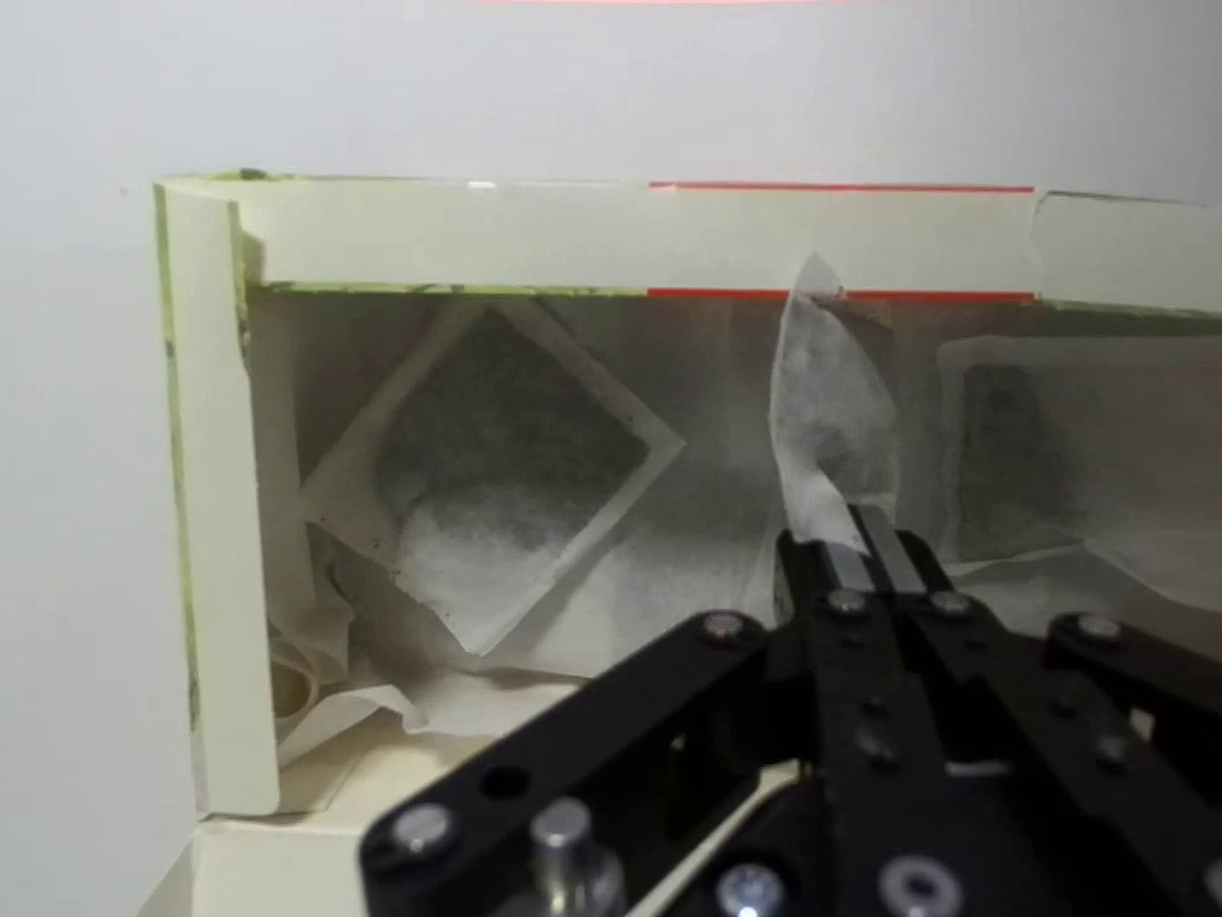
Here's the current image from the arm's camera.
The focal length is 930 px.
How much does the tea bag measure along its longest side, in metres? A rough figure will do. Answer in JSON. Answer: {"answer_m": 0.05}
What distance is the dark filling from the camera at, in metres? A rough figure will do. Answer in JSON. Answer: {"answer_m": 0.22}
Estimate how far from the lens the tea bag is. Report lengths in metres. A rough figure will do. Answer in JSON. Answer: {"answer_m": 0.17}
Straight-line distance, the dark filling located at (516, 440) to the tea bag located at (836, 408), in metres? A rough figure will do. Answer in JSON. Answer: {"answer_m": 0.08}
